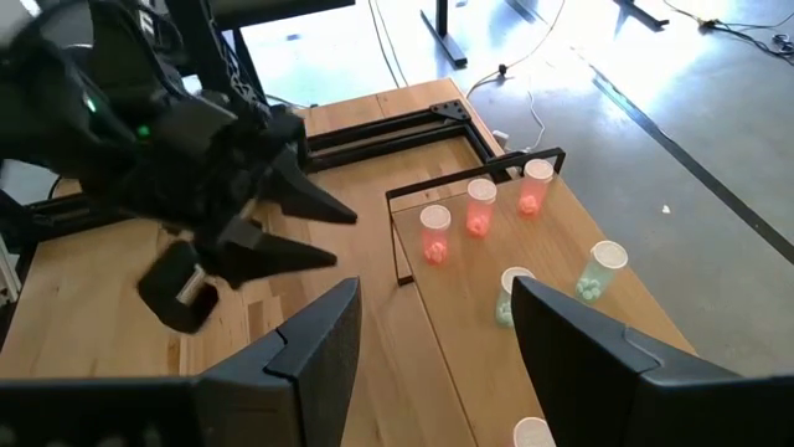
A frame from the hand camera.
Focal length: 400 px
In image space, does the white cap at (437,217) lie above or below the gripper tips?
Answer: above
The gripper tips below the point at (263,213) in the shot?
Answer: yes
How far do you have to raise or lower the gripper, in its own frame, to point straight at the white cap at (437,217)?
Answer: down: 0.070 meters
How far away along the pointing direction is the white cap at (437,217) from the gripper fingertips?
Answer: about 0.257 meters
